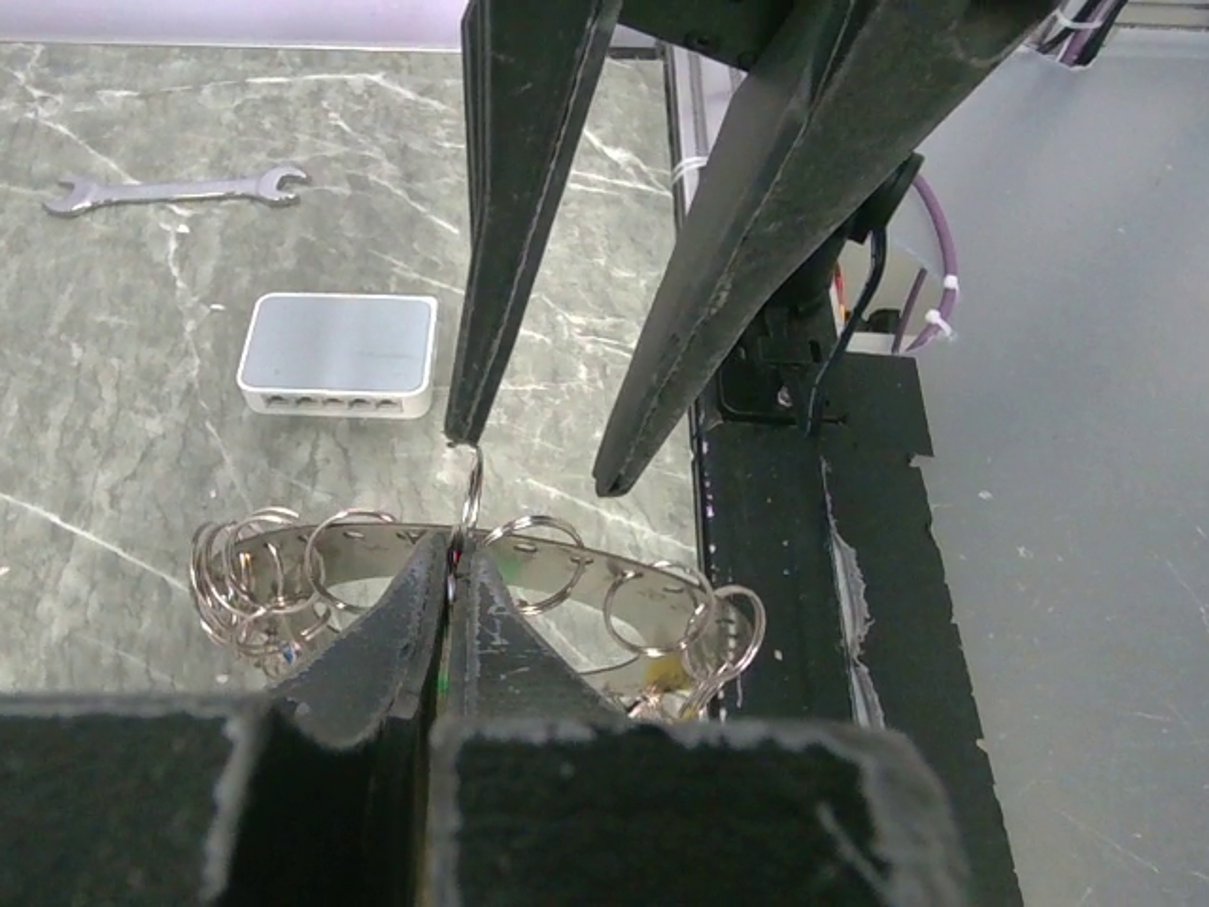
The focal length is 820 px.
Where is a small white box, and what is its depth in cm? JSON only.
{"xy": [337, 359], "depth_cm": 44.4}
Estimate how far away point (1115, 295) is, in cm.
49.0
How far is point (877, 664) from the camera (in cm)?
37.4
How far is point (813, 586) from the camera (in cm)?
39.5
